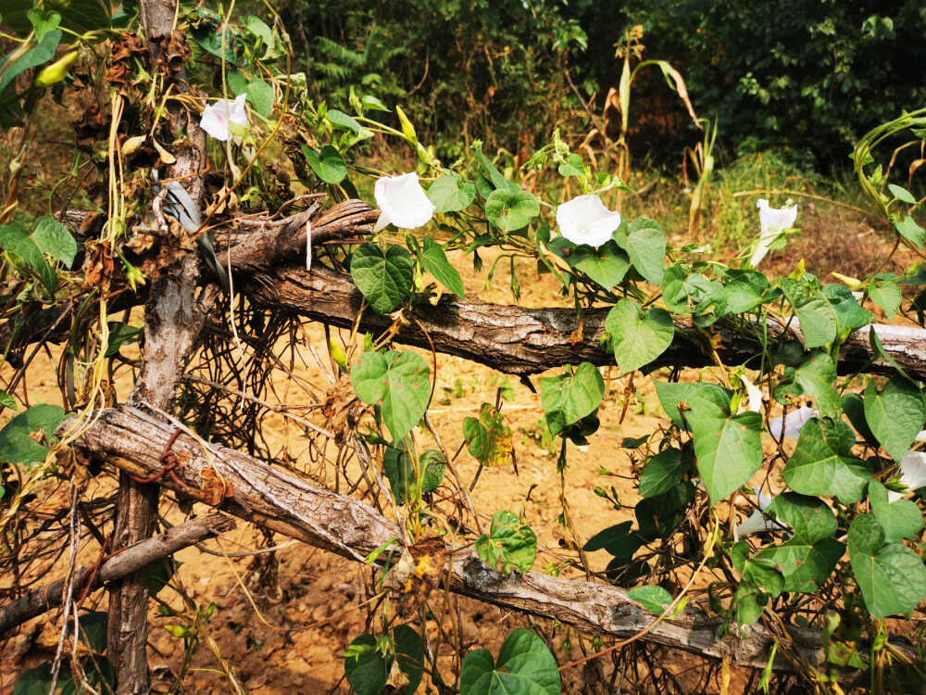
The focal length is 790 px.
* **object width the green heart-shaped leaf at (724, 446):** 3 inches.
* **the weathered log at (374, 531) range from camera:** 31 inches.
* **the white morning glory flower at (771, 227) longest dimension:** 3 inches.
